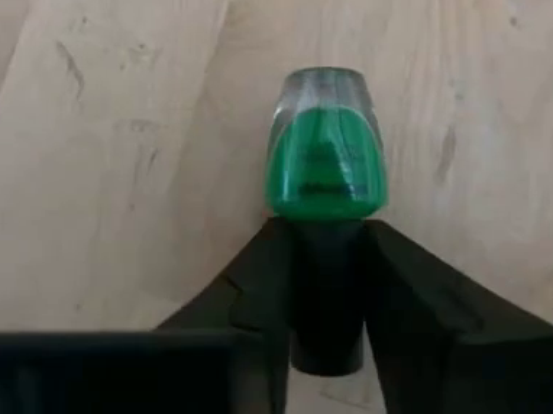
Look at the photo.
**Planning a pinch grasp on the green bottle: how wide is it?
A. 0.010 meters
B. 0.022 meters**
B

**Depth of the green bottle from the viewer?
A. 0.055 meters
B. 0.141 meters
C. 0.088 meters
D. 0.225 meters**
C

